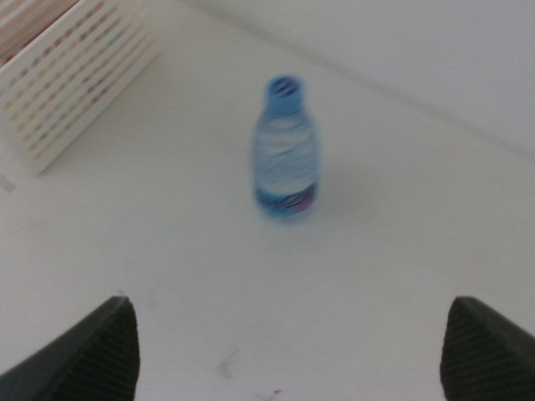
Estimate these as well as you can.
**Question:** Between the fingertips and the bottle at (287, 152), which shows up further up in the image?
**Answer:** the bottle at (287, 152)

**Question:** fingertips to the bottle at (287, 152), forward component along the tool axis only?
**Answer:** 12.7 inches

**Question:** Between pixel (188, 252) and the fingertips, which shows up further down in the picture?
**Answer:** the fingertips

